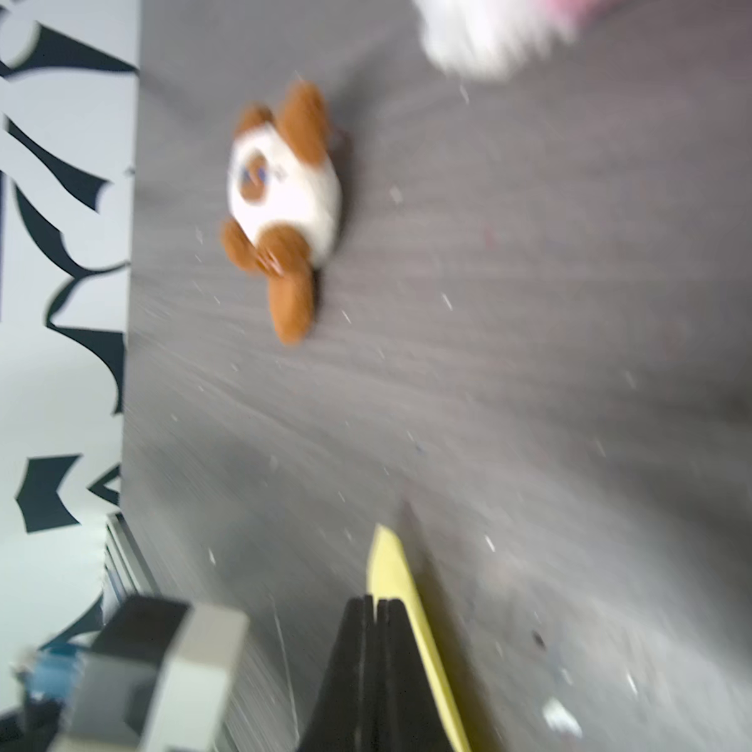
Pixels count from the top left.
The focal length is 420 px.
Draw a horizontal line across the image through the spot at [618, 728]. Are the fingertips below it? No
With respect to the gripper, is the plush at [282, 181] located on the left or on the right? Left
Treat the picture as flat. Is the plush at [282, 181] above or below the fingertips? Above
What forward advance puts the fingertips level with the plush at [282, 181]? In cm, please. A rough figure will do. 15 centimeters
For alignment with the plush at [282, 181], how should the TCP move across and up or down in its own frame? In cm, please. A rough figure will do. Left 5 centimeters / up 8 centimeters
